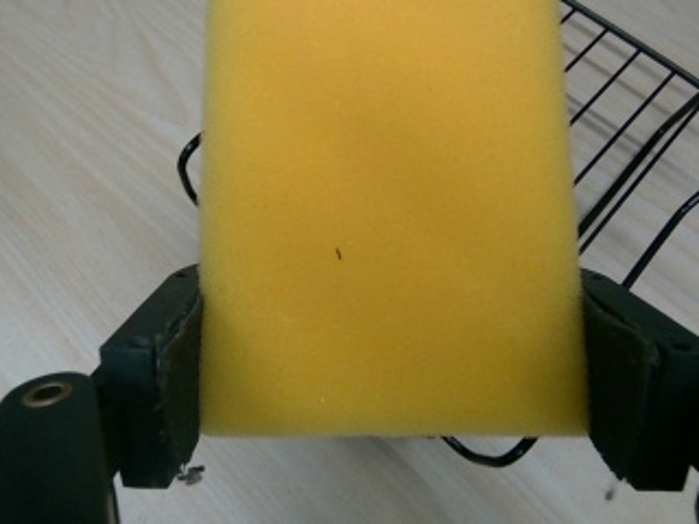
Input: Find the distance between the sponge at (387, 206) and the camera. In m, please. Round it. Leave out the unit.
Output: 0.08
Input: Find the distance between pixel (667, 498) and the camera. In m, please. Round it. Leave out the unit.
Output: 0.18
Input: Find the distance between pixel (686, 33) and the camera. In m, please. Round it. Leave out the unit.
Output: 0.27
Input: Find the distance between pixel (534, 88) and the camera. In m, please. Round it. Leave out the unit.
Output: 0.09
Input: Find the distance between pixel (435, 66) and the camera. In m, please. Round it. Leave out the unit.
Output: 0.09
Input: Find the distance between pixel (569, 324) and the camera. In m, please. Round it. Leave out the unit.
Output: 0.08
